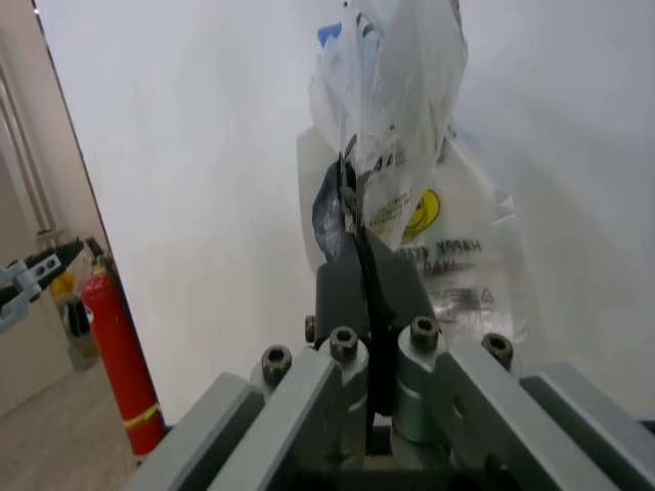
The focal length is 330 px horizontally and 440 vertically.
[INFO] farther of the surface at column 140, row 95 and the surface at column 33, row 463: the surface at column 33, row 463
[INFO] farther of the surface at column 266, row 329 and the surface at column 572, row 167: the surface at column 266, row 329
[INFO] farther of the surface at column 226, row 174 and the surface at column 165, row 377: the surface at column 165, row 377
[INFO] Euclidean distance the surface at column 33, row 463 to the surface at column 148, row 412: 61.8 centimetres
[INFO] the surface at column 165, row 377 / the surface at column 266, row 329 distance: 38.7 centimetres
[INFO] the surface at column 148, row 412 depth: 97.8 centimetres
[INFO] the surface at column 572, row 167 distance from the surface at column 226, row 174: 61.4 centimetres
